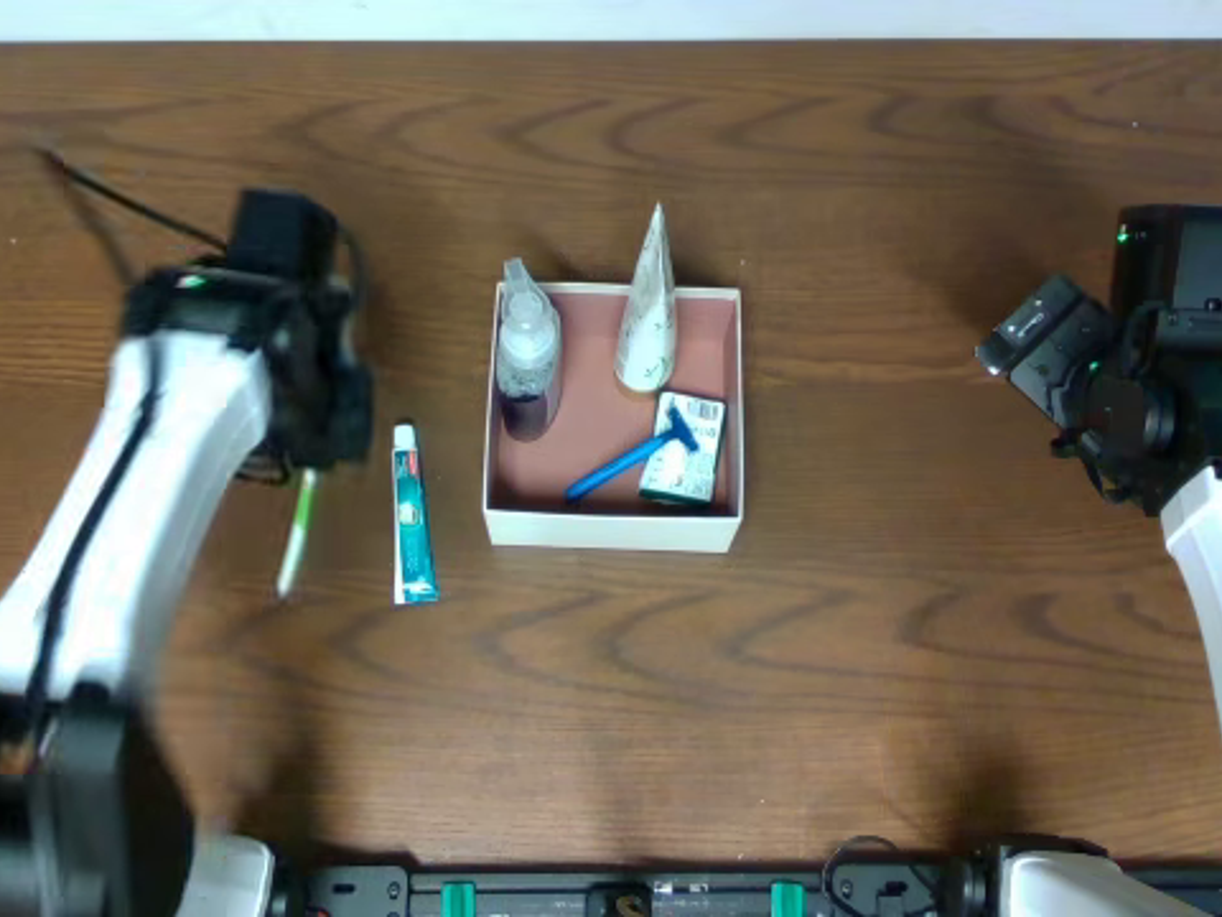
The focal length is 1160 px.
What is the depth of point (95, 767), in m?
0.413
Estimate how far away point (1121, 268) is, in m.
0.579
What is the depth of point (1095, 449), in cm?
67.4
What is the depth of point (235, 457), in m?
0.550
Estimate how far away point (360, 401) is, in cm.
73.7
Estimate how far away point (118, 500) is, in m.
0.481
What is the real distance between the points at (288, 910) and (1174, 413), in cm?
56.6
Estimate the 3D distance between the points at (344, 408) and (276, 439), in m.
0.059
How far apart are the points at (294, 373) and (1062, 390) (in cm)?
43.4
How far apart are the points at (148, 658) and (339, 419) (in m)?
0.285
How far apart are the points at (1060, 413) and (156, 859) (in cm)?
53.3
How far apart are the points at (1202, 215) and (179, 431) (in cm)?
47.5
